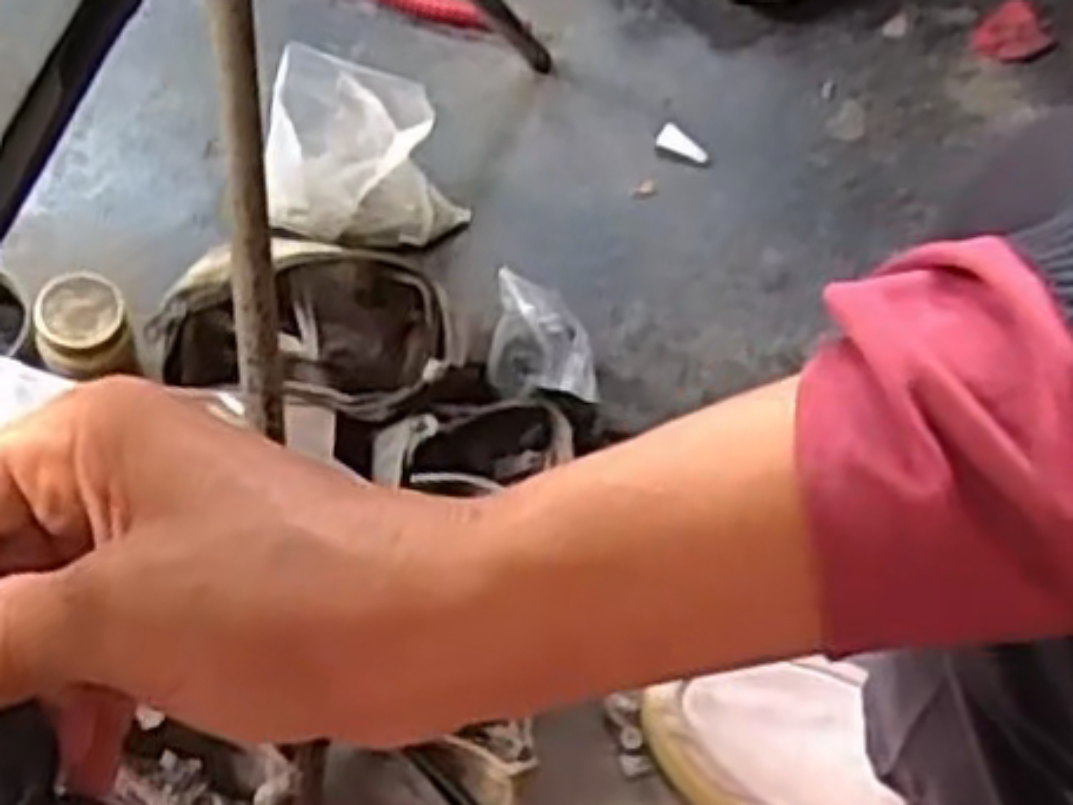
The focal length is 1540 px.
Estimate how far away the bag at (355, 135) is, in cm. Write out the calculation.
Edge pixels: (350, 60), (350, 247)
Physical size ~ 10.8 cm
Size in pixels = 247 - 60 = 187 px
Depth = focal length * physical size / size in pixels = 1540 * 10.8 / 187 = 88.9 cm
